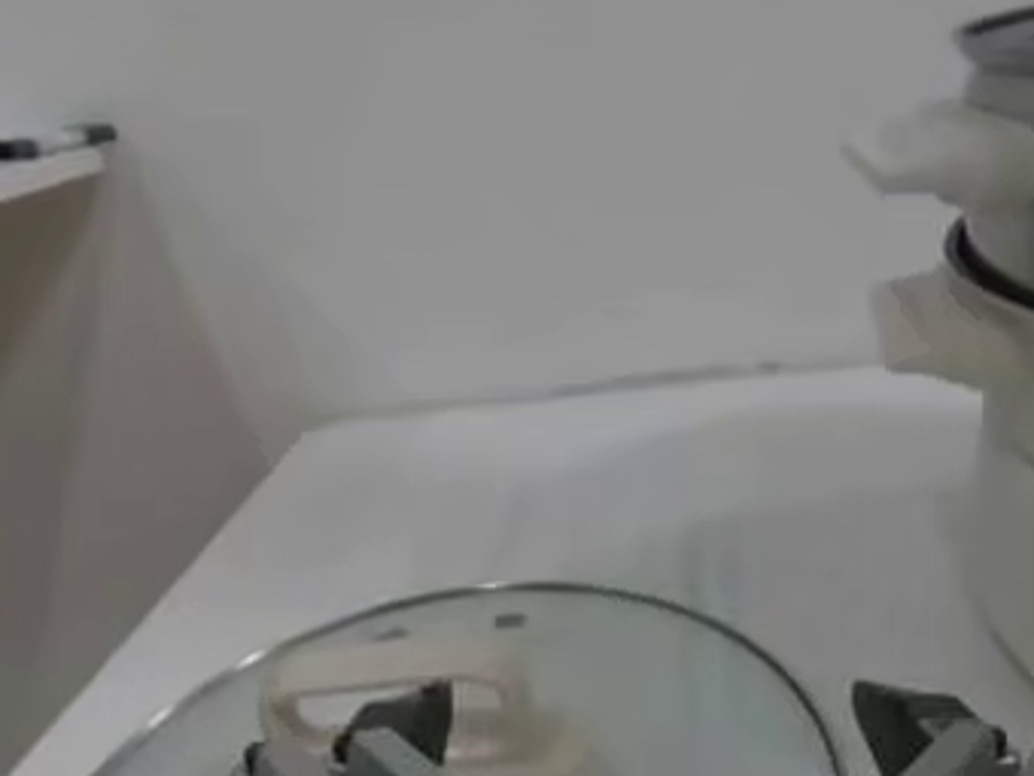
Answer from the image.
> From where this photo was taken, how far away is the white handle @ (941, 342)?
32.6 cm
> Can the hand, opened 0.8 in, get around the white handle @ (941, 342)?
no
